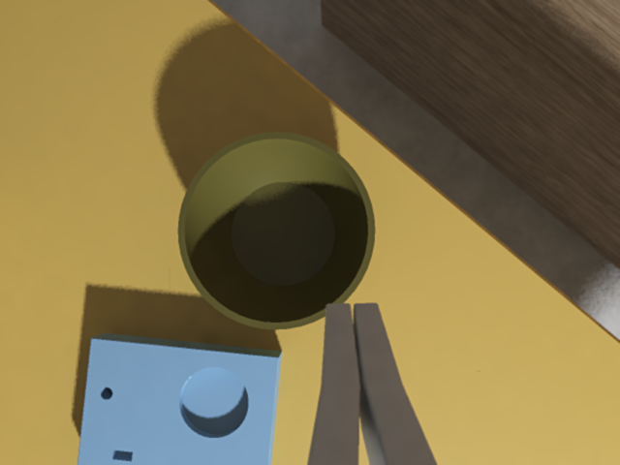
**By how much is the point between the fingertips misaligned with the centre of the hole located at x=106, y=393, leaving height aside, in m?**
~0.133 m

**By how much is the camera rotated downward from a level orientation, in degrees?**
~86°

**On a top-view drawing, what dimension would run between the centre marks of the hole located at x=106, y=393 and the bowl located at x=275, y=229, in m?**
~0.124 m

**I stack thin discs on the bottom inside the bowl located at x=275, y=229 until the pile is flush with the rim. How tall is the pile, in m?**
~0.037 m

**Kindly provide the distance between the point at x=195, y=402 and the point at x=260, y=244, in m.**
~0.090 m

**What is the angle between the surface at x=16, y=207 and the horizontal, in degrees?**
~0°

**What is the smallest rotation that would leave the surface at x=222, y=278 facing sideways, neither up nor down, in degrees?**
~26°

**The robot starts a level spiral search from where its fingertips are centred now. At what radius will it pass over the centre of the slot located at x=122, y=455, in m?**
~0.141 m

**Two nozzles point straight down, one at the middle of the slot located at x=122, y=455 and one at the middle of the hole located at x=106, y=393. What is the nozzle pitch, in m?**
~0.033 m

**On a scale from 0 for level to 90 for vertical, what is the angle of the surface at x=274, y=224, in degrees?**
~0°

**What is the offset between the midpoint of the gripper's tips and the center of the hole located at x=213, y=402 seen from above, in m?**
~0.087 m

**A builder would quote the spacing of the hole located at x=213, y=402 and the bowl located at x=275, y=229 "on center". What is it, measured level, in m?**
~0.094 m

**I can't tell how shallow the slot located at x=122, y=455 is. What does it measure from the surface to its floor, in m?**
~0.003 m

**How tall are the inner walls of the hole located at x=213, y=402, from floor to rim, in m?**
~0.006 m

